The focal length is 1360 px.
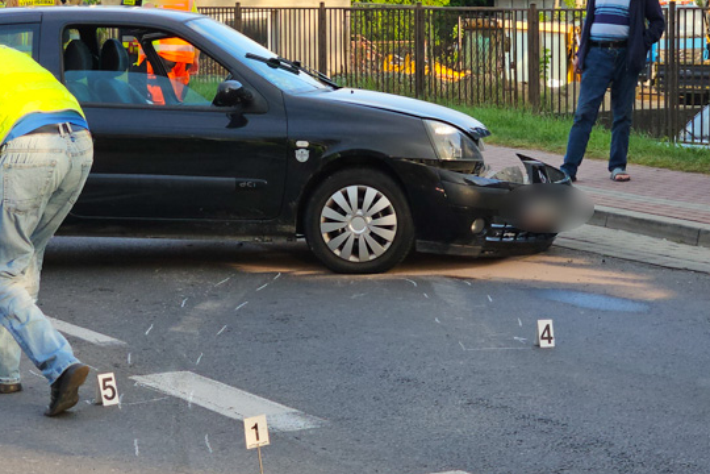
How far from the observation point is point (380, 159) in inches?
316

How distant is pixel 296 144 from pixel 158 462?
344 centimetres

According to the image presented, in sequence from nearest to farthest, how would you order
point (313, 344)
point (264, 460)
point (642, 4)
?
point (264, 460) < point (313, 344) < point (642, 4)

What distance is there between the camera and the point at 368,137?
7.99 metres

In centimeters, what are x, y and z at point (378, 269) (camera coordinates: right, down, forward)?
(14, 19, 808)

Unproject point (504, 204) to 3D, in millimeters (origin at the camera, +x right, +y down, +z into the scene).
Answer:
(884, -191, 8118)

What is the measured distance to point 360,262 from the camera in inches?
317

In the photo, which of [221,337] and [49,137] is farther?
[221,337]

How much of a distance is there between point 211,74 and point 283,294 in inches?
64.1

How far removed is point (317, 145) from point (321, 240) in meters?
0.56

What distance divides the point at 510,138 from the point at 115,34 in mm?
6687

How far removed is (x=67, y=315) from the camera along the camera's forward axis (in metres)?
7.17

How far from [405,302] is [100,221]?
6.41ft

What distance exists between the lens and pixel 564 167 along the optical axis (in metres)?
11.1

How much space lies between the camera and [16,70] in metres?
5.47

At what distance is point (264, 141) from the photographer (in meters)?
8.00

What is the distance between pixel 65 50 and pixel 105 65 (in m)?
0.26

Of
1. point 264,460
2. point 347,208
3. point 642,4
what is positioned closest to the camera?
point 264,460

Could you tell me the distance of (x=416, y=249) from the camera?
820 centimetres

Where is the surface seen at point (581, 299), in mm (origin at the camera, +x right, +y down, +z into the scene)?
(1244, 342, 7538)

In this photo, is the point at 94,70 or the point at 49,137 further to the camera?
the point at 94,70

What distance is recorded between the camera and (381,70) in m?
18.7

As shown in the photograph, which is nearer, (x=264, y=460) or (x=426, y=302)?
(x=264, y=460)
